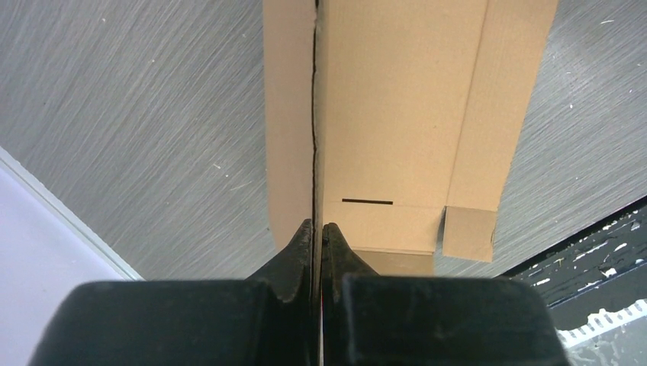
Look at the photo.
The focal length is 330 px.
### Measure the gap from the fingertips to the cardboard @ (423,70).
23.3 cm

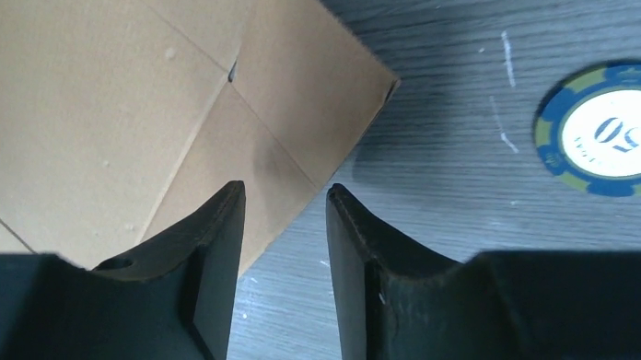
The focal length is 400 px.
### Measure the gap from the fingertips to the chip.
10.4 cm

